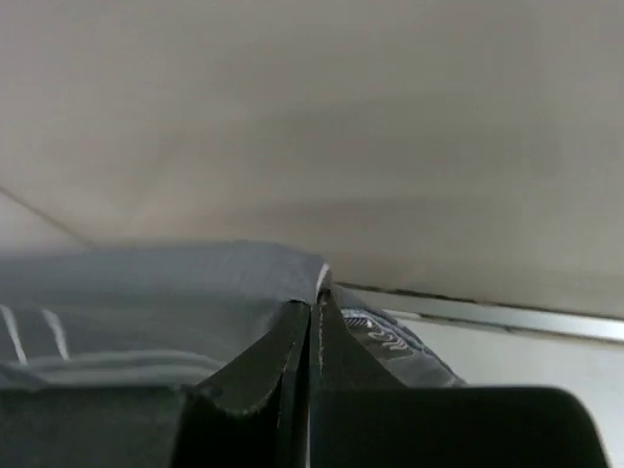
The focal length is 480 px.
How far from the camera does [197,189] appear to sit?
54.8cm

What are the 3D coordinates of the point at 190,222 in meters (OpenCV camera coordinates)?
(-0.162, -0.015, 0.642)

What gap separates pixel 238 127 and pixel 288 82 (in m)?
0.09

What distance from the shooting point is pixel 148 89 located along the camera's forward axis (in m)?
0.42

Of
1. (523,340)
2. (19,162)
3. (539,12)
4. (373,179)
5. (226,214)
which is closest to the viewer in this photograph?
(539,12)

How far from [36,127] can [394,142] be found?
0.43m

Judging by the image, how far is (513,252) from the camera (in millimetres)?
432

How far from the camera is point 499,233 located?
0.42m

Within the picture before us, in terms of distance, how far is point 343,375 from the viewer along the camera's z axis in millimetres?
82

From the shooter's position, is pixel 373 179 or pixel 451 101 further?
pixel 373 179

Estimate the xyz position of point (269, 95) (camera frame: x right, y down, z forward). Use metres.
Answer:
(-0.033, -0.107, 0.369)

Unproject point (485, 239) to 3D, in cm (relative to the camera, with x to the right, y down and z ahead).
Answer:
(16.0, 0.5, 43.1)

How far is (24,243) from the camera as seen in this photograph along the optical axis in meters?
0.79

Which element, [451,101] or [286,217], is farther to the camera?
[286,217]

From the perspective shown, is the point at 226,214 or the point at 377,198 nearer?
the point at 377,198

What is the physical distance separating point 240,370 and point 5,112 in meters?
0.59

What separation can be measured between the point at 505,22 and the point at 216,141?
0.910 feet

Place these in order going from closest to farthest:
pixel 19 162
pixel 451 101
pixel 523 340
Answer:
pixel 451 101, pixel 523 340, pixel 19 162

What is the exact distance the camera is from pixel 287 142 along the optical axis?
0.41 metres

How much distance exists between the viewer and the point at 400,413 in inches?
1.26

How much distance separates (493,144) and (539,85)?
5.9cm

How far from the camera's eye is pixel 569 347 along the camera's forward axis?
18.50 inches

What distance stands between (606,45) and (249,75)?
0.23 m
